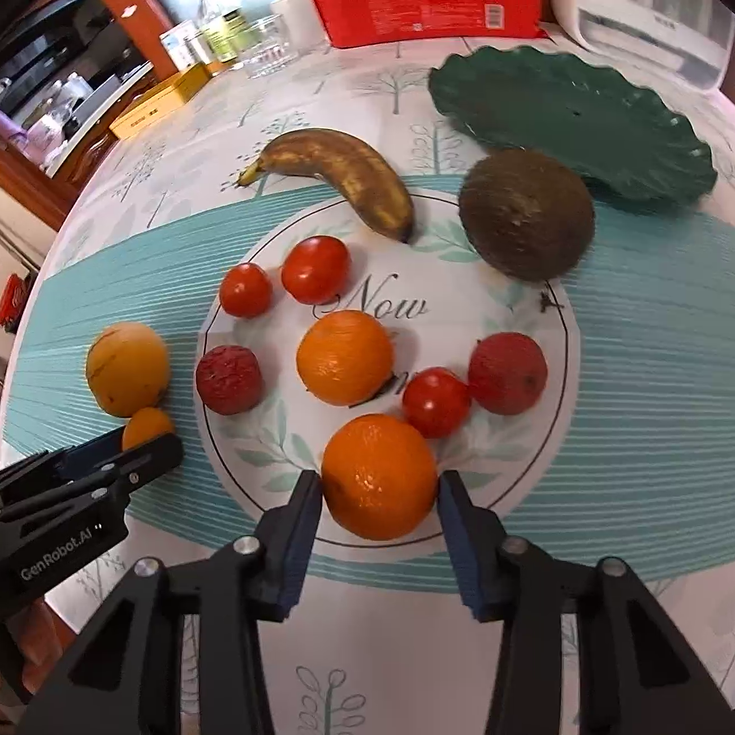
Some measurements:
Locate the avocado in 3D relative to the camera. Output x, y, z in centimeters, where the axes are x right, y down, z forward.
[5.7, -6.7, 11.3]
Using the camera axes x right, y down, z forward, what are the x, y, z coordinates of the brown banana in centimeters?
[-1.8, -11.9, 16.3]
